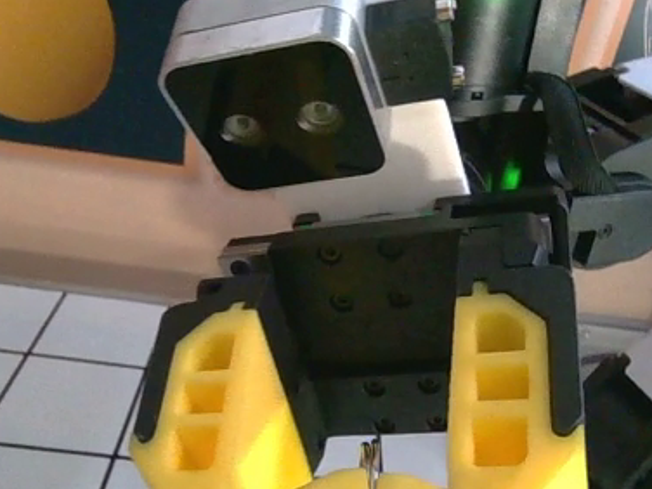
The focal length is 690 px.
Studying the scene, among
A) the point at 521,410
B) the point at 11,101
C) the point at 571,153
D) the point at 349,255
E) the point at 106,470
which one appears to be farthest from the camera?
the point at 11,101

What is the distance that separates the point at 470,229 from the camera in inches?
6.54

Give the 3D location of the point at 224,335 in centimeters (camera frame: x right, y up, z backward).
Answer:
(-2.4, -2.2, -16.3)

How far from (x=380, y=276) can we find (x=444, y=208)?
2.4cm

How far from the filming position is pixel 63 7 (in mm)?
628

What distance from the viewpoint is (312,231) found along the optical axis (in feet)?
0.600

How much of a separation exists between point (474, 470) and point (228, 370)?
0.199 ft

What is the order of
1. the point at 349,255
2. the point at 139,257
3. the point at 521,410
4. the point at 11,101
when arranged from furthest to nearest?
1. the point at 139,257
2. the point at 11,101
3. the point at 349,255
4. the point at 521,410

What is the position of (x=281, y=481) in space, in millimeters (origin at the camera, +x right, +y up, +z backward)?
(-10, -56, -162)

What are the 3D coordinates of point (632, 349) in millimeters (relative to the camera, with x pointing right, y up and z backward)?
(197, -67, -429)

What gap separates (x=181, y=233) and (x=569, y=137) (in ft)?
1.797

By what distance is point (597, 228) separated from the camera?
0.252 meters

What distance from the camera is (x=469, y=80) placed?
22.5 centimetres

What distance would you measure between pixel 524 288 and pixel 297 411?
71 millimetres

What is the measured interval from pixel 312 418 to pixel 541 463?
0.288ft

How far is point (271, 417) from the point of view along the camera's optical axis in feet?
0.534

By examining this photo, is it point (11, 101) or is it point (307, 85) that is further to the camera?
point (11, 101)

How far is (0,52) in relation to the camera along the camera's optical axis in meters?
0.648

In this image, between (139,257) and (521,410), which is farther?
(139,257)

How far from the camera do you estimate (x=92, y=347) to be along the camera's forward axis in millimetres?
609

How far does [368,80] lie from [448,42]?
0.063 ft

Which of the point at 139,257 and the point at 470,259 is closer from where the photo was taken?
the point at 470,259

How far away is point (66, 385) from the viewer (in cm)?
56.5
